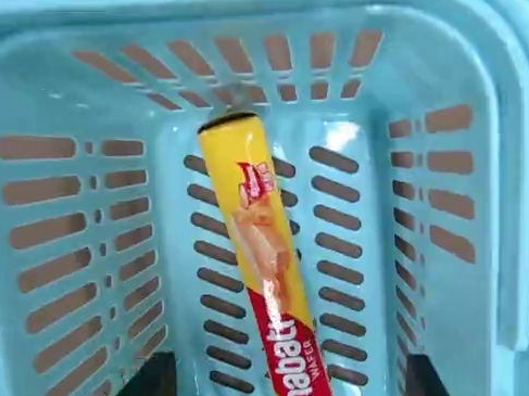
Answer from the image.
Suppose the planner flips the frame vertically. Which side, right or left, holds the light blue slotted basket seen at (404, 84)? right
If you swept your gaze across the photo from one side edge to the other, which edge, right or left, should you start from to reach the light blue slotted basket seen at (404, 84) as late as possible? left
